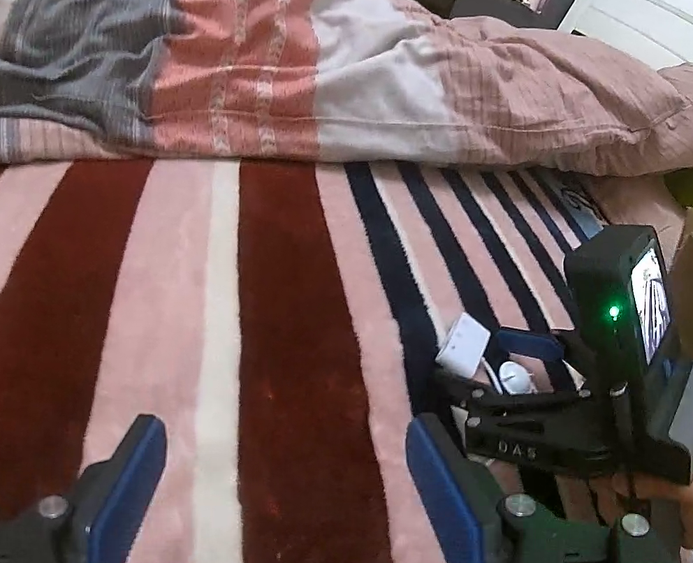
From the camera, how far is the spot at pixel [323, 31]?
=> 0.398 meters.
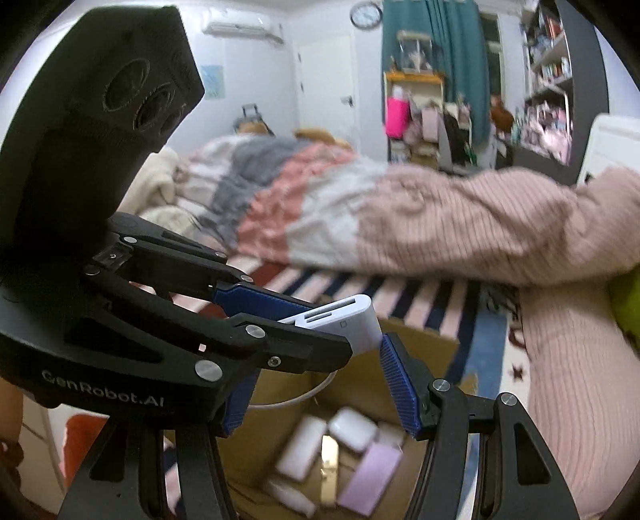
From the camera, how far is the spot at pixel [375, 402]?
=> 0.232 meters.
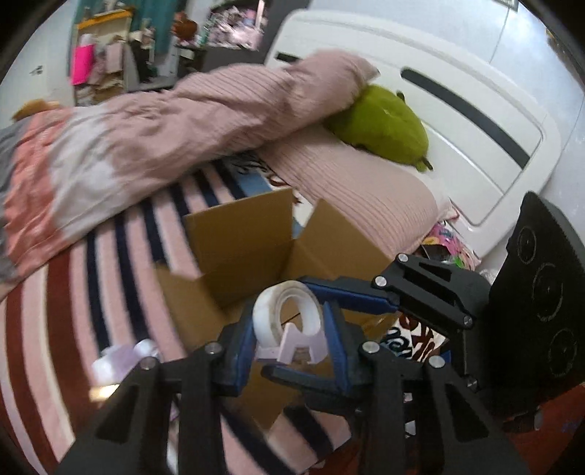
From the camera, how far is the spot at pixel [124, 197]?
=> 0.333 meters.
